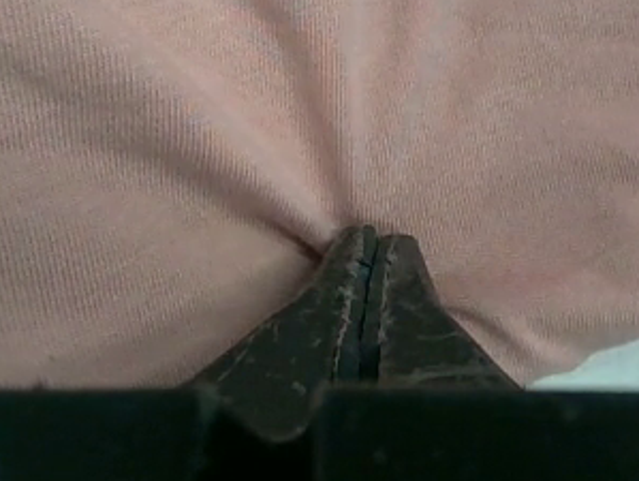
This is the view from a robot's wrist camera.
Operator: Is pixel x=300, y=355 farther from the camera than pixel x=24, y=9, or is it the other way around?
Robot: Pixel x=24, y=9
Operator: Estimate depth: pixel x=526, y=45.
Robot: 15.6 cm
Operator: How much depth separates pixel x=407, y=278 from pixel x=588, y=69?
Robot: 4.2 cm
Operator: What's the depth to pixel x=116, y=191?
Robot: 13.2 cm
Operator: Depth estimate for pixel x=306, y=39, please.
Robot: 14.0 cm
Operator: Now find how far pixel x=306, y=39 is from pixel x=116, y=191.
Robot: 3.9 cm
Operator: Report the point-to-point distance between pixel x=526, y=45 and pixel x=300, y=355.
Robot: 9.1 cm
